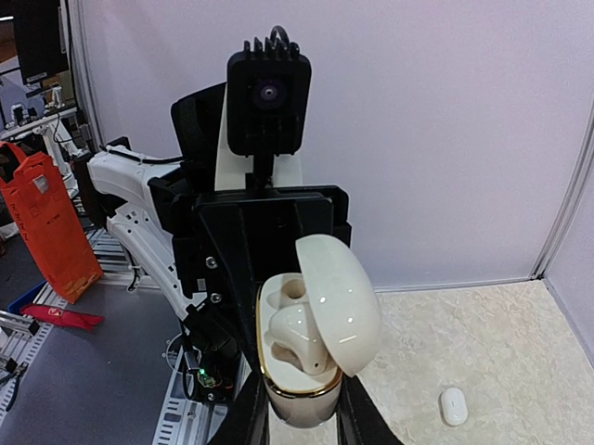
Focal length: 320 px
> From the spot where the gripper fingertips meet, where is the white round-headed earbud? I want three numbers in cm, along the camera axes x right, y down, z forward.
(-0.2, -2.5, -1.7)
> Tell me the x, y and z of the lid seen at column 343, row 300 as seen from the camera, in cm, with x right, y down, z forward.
(1.1, 2.0, 7.6)
